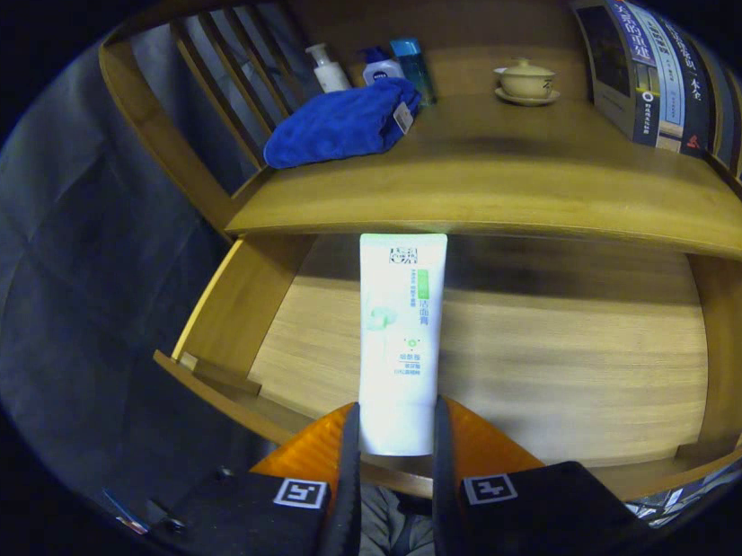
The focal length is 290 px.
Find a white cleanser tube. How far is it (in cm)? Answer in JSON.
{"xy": [401, 330], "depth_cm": 13.1}
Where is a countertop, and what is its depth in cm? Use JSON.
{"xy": [496, 188], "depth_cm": 21.2}
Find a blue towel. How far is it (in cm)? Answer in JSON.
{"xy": [340, 125], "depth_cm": 27.3}
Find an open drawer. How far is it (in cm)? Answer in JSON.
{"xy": [578, 375], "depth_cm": 22.6}
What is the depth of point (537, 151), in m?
0.23
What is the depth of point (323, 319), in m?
0.34
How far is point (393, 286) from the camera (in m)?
0.14
